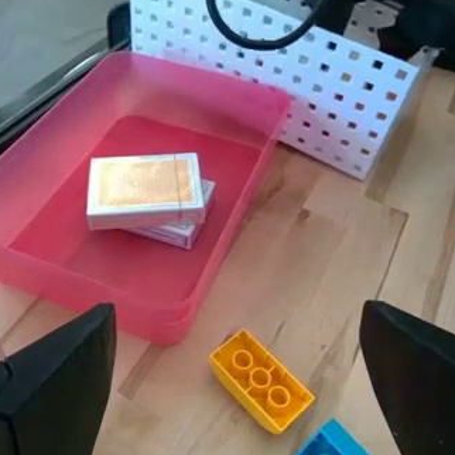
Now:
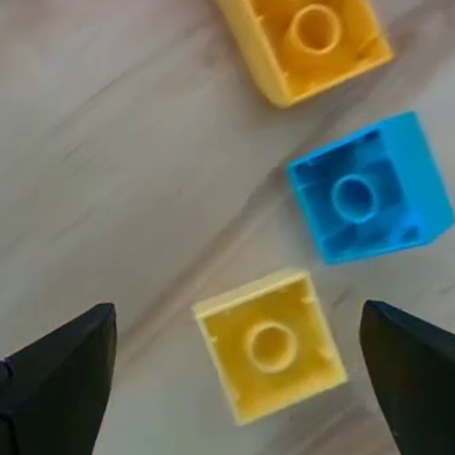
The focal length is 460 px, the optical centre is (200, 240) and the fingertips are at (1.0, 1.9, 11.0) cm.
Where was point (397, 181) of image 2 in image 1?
[340, 454]
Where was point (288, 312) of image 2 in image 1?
out of view
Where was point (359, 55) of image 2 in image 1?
[302, 399]
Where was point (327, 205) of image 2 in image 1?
out of view
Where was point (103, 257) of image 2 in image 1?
out of view
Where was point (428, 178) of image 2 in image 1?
[353, 447]
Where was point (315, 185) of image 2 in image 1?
out of view
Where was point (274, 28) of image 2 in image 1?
[261, 400]
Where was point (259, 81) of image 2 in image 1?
[262, 424]
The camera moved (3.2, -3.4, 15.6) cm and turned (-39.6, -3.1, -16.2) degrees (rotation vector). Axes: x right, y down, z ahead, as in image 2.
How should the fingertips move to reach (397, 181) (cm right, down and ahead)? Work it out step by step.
Match in image 1: (340, 454)
Lens distortion: small
Without the rotation = (340, 454) rotated by (39.6, 3.1, 16.2) degrees = (338, 157)
Parallax in x = 338 - 397 = -59 px
Pixels from centre = 338 - 200 = 138 px
Depth = (focal length * move right - pixels from centre * move ahead) / parallax = (460 * 3.2 - 138 * 15.6) / (-59) = (1472 - 2152.8) / (-59) = -680.8 / (-59) = 11.5 cm
Right of the camera = (x - centre x) * depth / focal length = (397 - 200) * 11.5 / 460 = 4.9 cm
Down from the camera = (y - centre y) * depth / focal length = (181 - 240) * 11.5 / 460 = -1.5 cm
Offset = (right, down, depth) - fingertips = (4.9, -1.5, 11.5) - (1.0, 1.9, 11.0) = (3.9, -3.4, 0.5) cm
Between the fingers? no
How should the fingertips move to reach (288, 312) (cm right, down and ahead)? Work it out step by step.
Match in image 1: out of view, so can't triangulate
Depth by eye ~ 12.3 cm
Right of the camera = (x - centre x) * depth / focal length = (288 - 200) * 12.3 / 460 = 2.4 cm
Down from the camera = (y - centre y) * depth / focal length = (312 - 240) * 12.3 / 460 = 1.9 cm
Offset = (right, down, depth) - fingertips = (2.4, 1.9, 12.3) - (1.0, 1.9, 11.0) = (1.4, 0.0, 1.3) cm
Between the fingers? maybe
